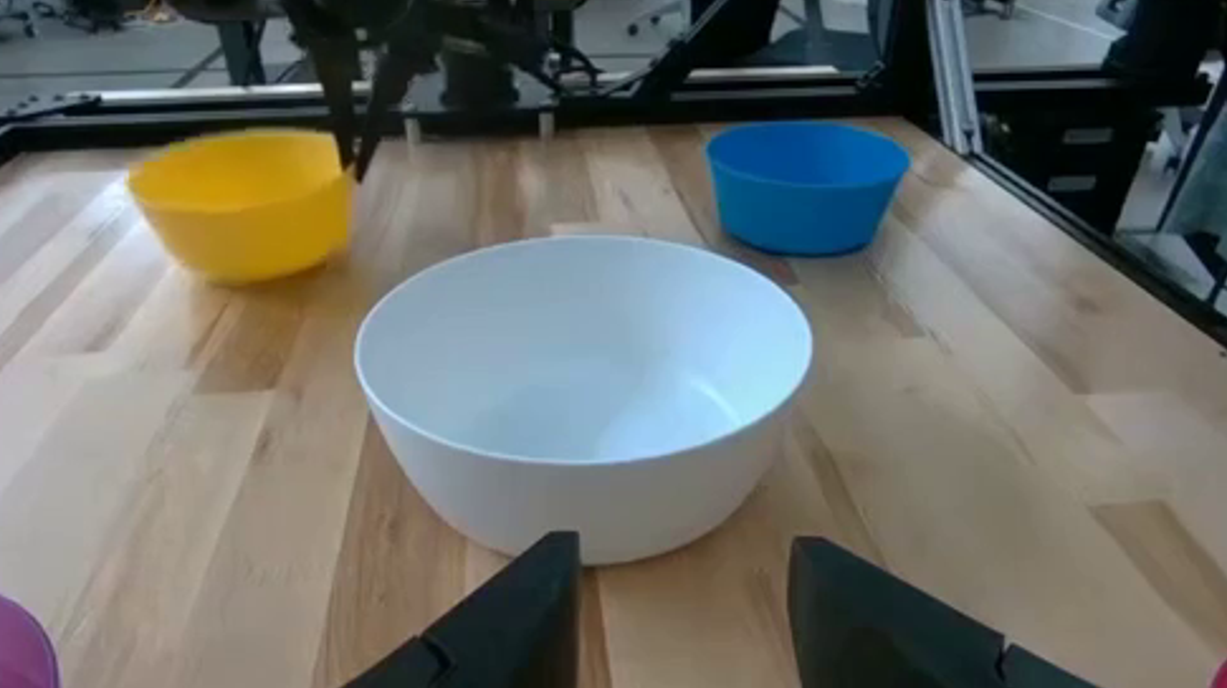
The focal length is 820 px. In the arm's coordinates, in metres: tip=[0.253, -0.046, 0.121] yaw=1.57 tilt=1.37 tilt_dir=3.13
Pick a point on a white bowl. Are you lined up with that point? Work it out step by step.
White bowl: pixel (588, 383)
Going straight down, the gripper lands: below the image
Error right in the image ~ -0.022 m
Error up in the image ~ 0.240 m
Image right, in the arm's axes = (cos(yaw), sin(yaw)) = (cos(1.57), sin(1.57)) = (0.001, 1.000)
Image up, in the arm's axes = (-sin(yaw), cos(yaw)) = (-1.000, 0.001)
Move = error right * image right + error up * image up = -0.022 * (0.001, 1.000) + 0.240 * (-1.000, 0.001) = (-0.240, -0.022) m
Target = tip + move = (0.253, -0.046) + (-0.240, -0.022) = (0.013, -0.068) m
Distance to move = sqrt((-0.240)**2 + (-0.022)**2) = 0.241 m
Lined up (within 0.02 m)? 0.241 >= 0.02, so no
